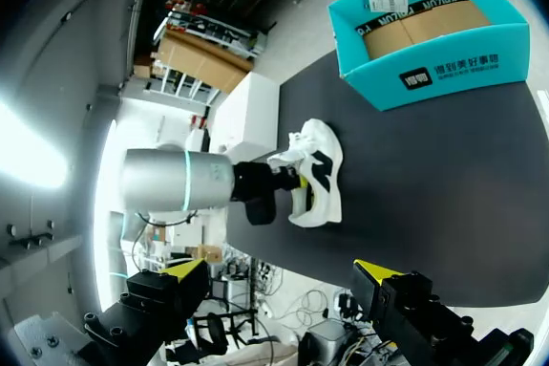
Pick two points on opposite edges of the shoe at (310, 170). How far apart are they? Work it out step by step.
Actual size ~ 24.0 cm
Opposite edges: (296, 133), (329, 221)
Size in the image = sqrt((329 - 296)**2 + (221 - 133)**2) = 94 px
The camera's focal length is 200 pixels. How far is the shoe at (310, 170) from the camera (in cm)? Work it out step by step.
Distance = focal length * actual size / size in the image = 200 * 24.0 / 94 = 51.1 cm
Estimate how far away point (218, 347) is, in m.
1.809
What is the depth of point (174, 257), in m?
4.129
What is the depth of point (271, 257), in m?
0.668
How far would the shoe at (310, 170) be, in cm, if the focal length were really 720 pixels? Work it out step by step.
Distance = focal length * actual size / size in the image = 720 * 24.0 / 94 = 183.8 cm
